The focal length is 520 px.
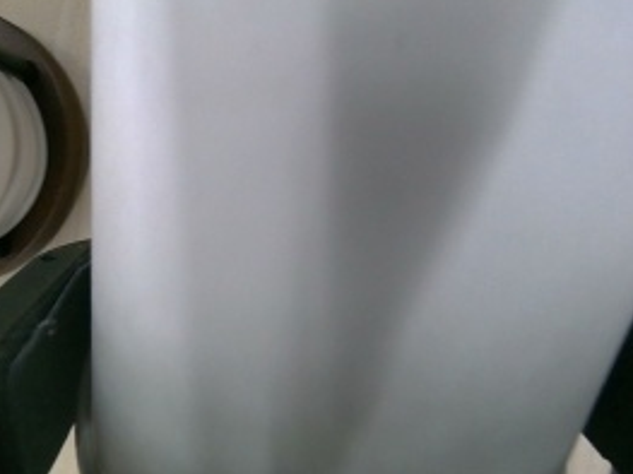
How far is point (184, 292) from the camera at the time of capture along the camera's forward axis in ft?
0.166

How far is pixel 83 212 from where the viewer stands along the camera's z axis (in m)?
0.195

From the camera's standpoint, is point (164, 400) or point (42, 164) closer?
point (164, 400)

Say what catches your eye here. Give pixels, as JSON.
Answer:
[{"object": "cup wall", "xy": [367, 234]}]

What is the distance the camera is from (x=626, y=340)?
2.61 inches

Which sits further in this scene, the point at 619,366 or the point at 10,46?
the point at 10,46

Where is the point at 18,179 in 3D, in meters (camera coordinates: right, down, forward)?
(-0.102, -0.020, 0.168)

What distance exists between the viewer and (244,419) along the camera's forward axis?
5.1 centimetres

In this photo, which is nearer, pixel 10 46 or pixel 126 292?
pixel 126 292

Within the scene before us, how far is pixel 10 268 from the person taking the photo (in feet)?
0.617

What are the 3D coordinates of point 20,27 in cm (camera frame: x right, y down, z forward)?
(-11.6, -8.2, 19.2)

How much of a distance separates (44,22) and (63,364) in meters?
0.176

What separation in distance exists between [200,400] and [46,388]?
2.5cm

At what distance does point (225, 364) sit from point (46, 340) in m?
0.028

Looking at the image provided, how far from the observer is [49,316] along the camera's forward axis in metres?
0.065

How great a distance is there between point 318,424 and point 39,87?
0.590 feet

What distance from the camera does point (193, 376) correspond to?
0.052 meters

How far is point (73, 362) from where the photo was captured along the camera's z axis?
7.1cm
